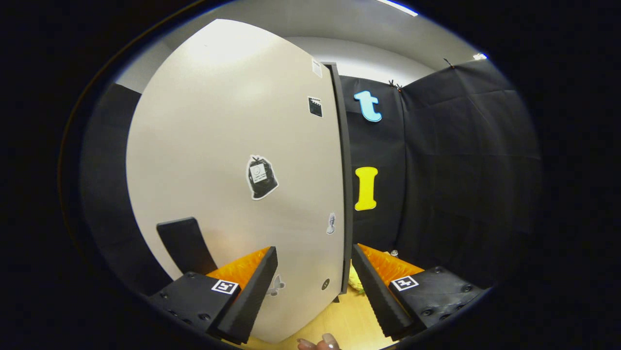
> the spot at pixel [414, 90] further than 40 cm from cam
Yes
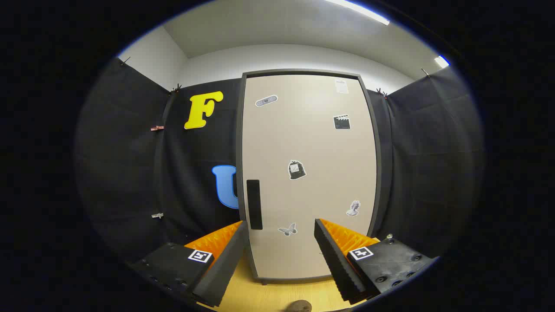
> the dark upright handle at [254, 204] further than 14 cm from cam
Yes
